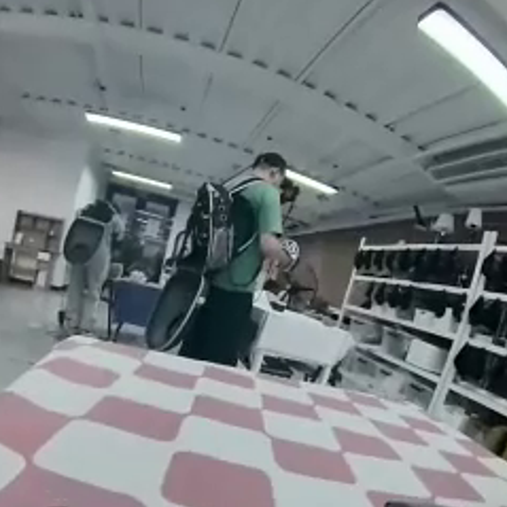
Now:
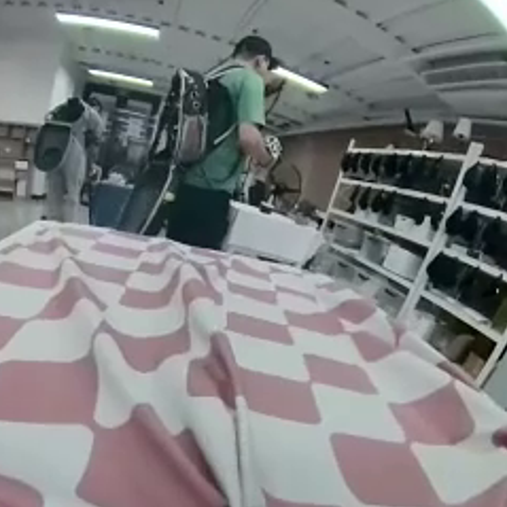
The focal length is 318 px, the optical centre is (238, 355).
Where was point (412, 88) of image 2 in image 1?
[419, 183]
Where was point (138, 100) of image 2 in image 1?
[157, 203]
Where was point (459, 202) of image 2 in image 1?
[479, 292]
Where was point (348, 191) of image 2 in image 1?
[363, 287]
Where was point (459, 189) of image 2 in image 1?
[478, 279]
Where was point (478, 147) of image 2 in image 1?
[492, 235]
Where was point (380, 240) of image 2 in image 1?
[401, 335]
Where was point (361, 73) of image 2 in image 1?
[369, 173]
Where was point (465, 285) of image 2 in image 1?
[495, 374]
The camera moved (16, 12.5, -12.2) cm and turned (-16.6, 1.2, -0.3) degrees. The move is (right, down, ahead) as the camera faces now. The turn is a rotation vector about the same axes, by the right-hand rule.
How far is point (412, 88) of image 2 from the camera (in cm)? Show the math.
In image 1: (419, 183)
Lens distortion: too large to triangulate
Estimated depth ≈ 301.4 cm
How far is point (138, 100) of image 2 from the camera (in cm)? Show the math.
In image 1: (157, 203)
Lens distortion: too large to triangulate
Estimated depth ≈ 521.9 cm
